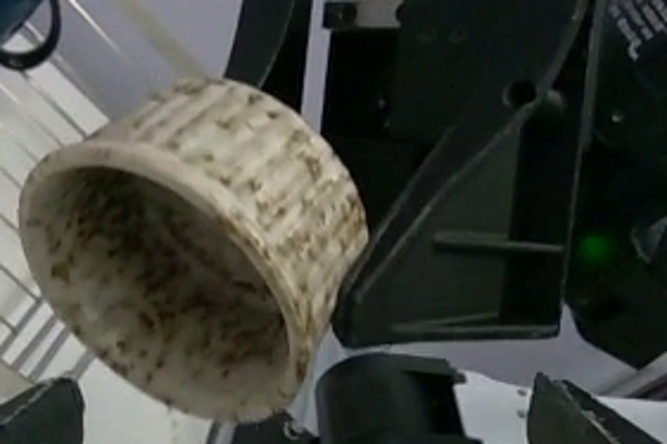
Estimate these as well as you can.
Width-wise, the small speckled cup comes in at 0.066 m.
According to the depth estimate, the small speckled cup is 0.231 m from the camera.
